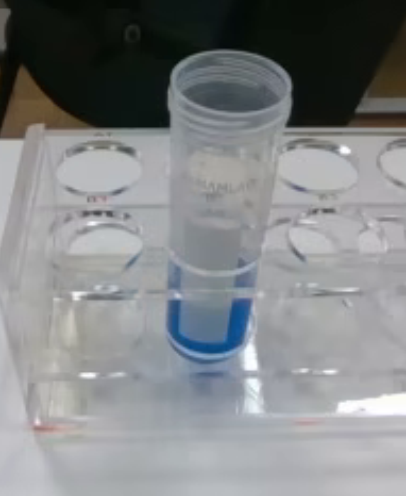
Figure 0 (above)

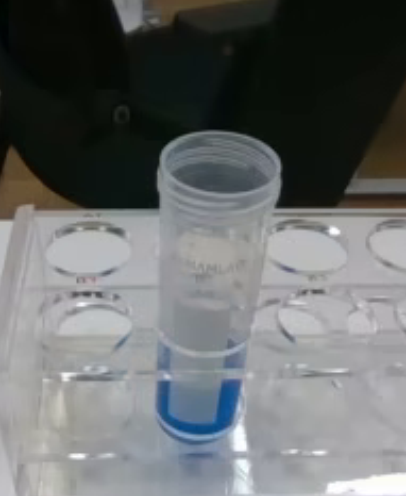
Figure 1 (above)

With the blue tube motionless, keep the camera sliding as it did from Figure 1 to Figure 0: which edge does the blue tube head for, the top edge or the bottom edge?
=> The top edge
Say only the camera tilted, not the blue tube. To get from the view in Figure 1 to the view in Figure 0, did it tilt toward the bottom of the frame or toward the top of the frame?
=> Toward the bottom of the frame
